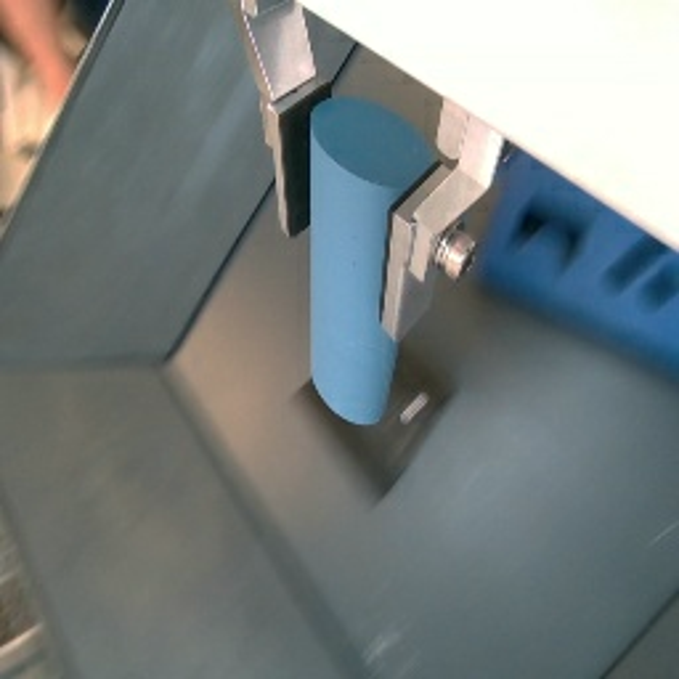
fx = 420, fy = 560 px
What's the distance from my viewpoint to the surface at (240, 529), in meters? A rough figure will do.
Roughly 0.46 m.
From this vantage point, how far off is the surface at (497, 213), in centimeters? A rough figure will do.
Approximately 36 cm.
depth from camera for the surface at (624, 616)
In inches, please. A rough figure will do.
14 in.
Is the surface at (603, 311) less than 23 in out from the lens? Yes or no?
Yes
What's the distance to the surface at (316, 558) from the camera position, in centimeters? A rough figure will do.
The depth is 45 cm.
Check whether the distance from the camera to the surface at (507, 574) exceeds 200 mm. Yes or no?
Yes
